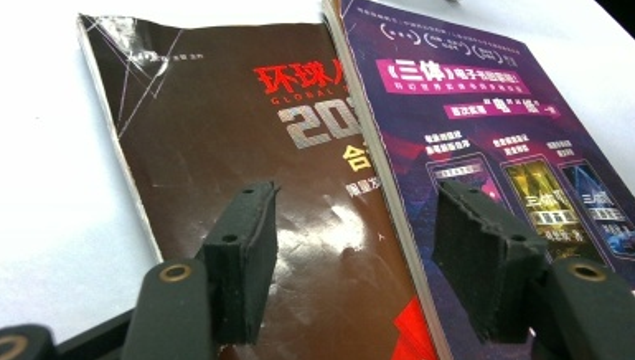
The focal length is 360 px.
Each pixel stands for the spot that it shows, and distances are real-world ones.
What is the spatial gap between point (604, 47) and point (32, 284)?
50.9cm

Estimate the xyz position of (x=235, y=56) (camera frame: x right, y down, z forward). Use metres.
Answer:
(-0.040, -0.060, 0.177)

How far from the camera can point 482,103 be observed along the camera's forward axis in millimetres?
218

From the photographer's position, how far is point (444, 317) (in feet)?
0.427

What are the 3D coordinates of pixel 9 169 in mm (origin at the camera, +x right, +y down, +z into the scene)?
(-103, -4, 122)

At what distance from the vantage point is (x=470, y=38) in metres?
0.258

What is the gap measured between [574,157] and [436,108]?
0.340ft

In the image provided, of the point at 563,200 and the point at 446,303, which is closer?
the point at 446,303

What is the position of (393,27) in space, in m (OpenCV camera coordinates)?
(0.049, -0.097, 0.227)

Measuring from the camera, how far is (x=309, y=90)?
0.182 m

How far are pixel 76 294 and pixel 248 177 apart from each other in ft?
0.220

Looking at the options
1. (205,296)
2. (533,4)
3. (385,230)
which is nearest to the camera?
(205,296)

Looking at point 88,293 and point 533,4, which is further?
point 533,4

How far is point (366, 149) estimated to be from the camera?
173 mm

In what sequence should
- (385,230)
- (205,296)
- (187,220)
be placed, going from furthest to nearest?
(385,230)
(187,220)
(205,296)

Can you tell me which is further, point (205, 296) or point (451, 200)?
point (451, 200)

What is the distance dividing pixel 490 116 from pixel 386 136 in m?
0.086

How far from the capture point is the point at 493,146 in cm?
19.8

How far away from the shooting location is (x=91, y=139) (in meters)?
0.137

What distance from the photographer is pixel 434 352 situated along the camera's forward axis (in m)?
0.129

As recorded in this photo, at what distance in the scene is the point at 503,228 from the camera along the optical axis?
2.91 inches

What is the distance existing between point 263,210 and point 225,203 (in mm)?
52

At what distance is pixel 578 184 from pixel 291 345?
19.4cm
